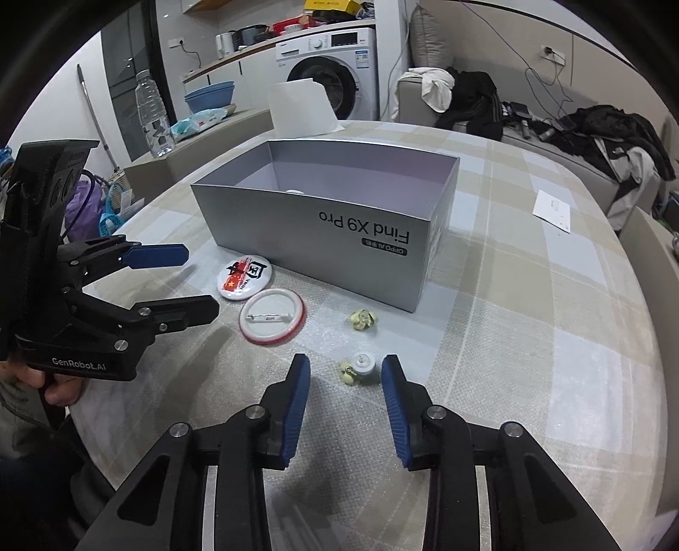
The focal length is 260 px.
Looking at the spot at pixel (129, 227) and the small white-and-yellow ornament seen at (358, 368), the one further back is the spot at pixel (129, 227).
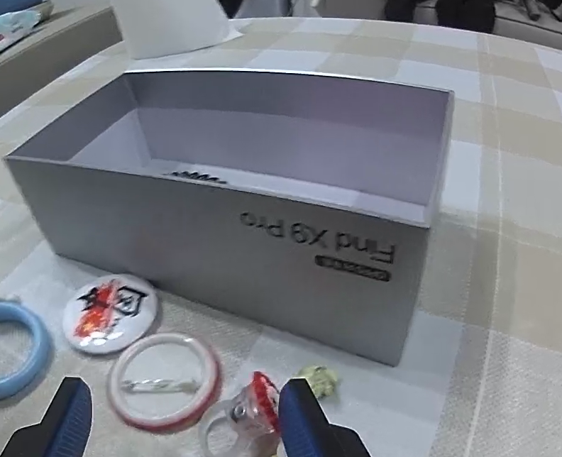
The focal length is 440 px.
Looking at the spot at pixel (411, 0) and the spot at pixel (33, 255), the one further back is the spot at pixel (411, 0).
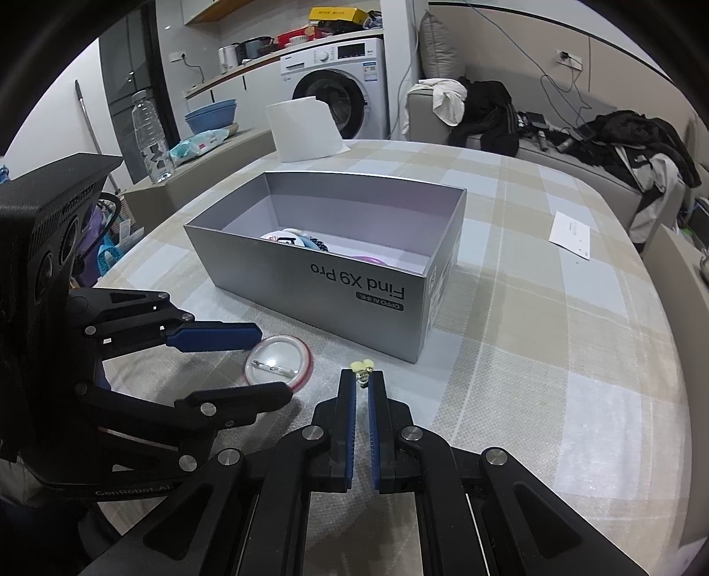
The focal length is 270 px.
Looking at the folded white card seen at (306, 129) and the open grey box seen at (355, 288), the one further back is the folded white card.
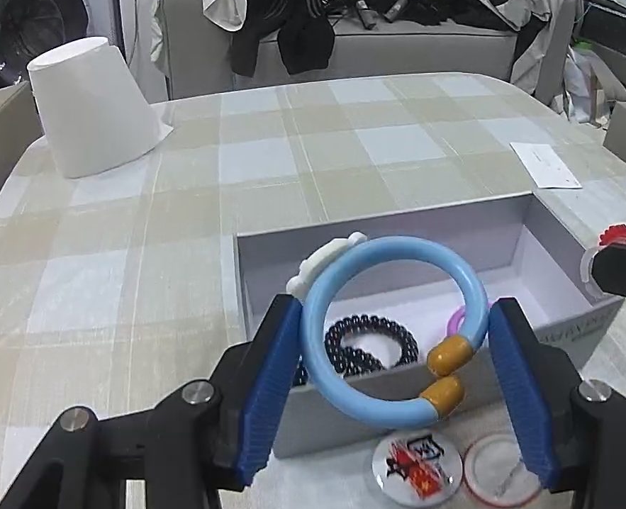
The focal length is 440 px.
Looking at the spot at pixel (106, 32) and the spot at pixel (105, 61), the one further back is the spot at pixel (106, 32).
